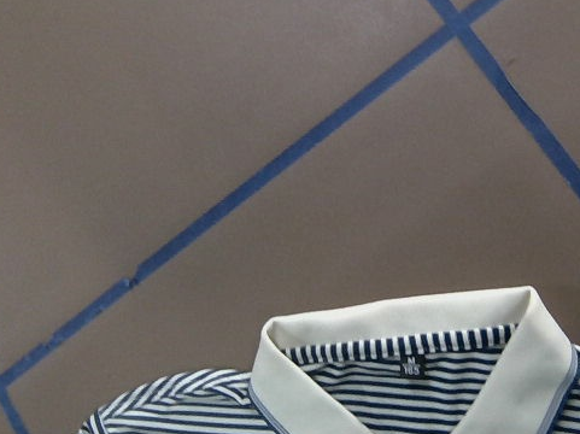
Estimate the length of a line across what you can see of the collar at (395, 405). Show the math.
Physical size ≈ 16.9 cm
Opposite edges: (268, 417), (567, 389)
Size in pixels = √((567 − 268)² + (417 − 389)²) = 300 px
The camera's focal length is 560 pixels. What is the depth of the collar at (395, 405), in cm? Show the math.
Distance = focal length × physical size / size in pixels = 560 × 16.9 / 300 = 31.5 cm
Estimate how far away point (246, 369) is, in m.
0.348
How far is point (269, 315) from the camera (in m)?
0.347
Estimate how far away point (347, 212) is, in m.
0.340
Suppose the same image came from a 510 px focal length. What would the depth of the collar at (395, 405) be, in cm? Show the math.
Distance = focal length × physical size / size in pixels = 510 × 16.9 / 300 = 28.7 cm
